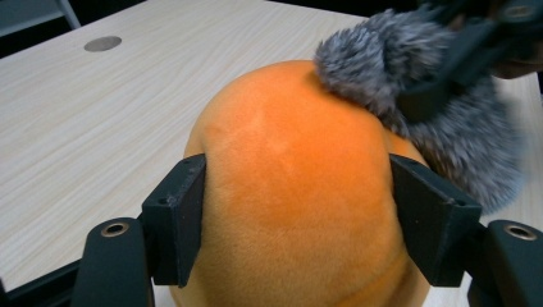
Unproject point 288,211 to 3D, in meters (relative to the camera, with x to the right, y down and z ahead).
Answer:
(0.005, 0.016, 0.076)

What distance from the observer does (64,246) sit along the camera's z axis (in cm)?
18.0

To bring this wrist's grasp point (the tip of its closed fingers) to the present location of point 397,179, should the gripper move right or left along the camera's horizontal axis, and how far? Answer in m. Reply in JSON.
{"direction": "right", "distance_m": 0.029}

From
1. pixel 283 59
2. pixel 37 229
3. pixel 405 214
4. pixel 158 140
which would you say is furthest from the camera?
pixel 283 59

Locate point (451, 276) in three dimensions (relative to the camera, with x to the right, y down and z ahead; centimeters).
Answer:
(4.6, 3.2, 7.1)

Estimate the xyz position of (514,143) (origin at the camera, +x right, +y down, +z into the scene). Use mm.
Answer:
(102, -4, 116)

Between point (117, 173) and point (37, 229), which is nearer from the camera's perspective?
point (37, 229)

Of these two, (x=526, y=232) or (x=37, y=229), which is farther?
(x=37, y=229)

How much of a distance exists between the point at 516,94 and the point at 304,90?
1.022ft

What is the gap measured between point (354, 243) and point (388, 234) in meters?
0.012

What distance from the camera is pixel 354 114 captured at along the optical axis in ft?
0.298

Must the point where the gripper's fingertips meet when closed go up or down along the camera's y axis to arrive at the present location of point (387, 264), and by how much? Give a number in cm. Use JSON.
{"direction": "down", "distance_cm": 2.4}

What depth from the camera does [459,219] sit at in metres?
0.065

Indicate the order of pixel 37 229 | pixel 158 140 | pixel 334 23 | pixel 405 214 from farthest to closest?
pixel 334 23 > pixel 158 140 > pixel 37 229 > pixel 405 214

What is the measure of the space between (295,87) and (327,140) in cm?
2.2

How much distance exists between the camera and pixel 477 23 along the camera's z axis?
0.327 feet

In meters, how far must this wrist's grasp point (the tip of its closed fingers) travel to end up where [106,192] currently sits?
0.166

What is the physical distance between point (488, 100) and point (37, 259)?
0.846ft

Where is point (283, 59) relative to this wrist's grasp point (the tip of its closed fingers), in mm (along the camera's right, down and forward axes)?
(5, -123, 226)

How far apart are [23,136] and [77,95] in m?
0.067

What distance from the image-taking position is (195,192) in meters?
0.077

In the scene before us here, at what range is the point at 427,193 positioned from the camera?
0.073 m

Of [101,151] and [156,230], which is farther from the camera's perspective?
[101,151]

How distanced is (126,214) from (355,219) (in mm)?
175

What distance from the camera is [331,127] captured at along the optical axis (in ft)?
0.271

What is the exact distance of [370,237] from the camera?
0.252ft

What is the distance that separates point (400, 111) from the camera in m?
0.110
